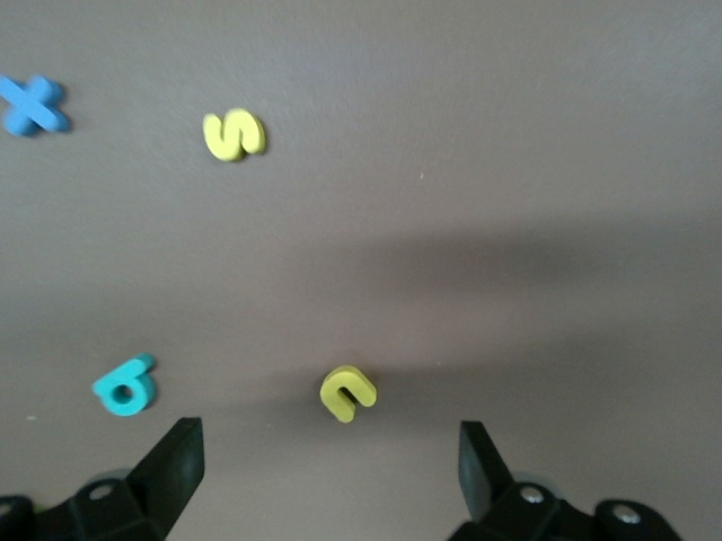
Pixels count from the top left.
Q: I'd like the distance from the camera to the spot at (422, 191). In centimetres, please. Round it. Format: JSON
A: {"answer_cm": 20}
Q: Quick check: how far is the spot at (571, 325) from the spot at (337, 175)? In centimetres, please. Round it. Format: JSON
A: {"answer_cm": 13}
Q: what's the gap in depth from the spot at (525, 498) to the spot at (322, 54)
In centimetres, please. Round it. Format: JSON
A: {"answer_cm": 9}
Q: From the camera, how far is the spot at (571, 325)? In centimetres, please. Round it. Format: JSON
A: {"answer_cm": 21}
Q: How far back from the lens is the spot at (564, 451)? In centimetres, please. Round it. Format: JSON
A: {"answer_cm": 22}
